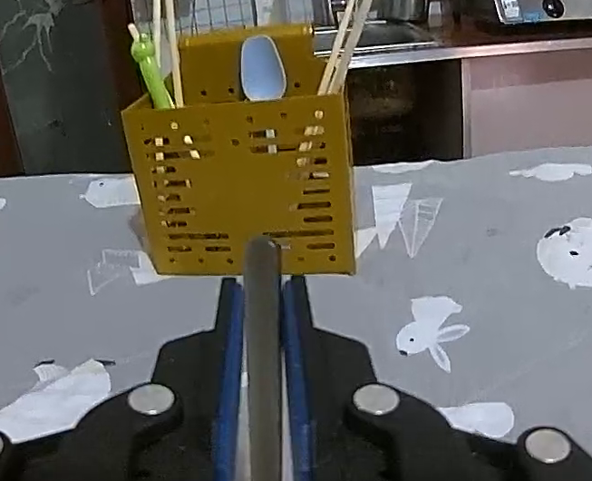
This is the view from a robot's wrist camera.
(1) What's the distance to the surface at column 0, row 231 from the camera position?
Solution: 19.4 inches
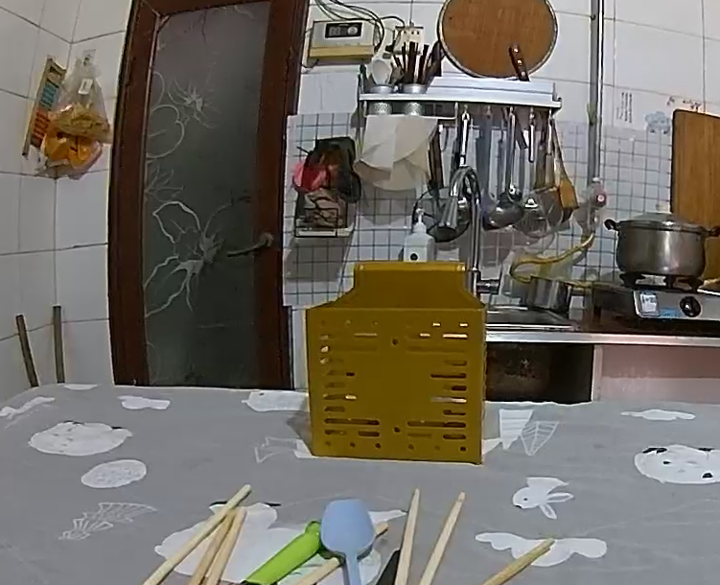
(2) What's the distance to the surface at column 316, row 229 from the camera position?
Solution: 65.2 inches
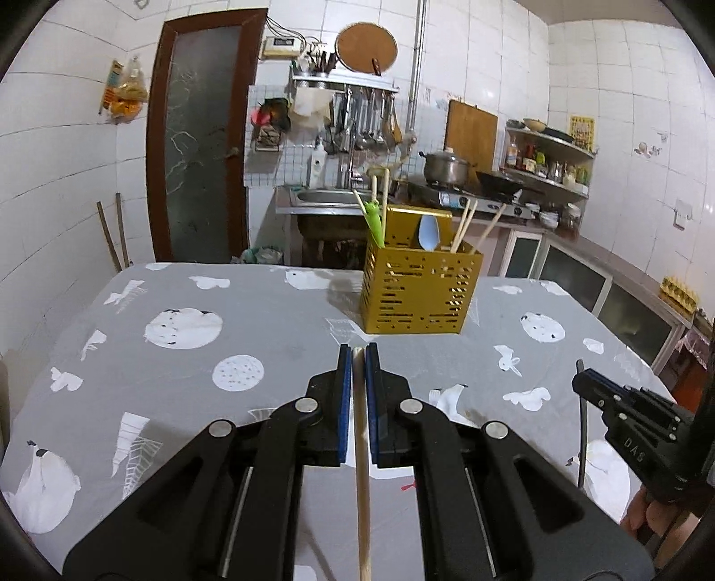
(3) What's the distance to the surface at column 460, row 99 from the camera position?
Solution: 57.0 inches
